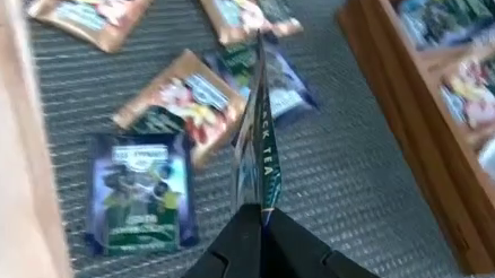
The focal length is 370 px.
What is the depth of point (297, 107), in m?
0.278
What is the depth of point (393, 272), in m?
0.250
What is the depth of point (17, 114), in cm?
22.7
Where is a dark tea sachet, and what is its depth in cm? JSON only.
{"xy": [142, 220], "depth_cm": 21.8}
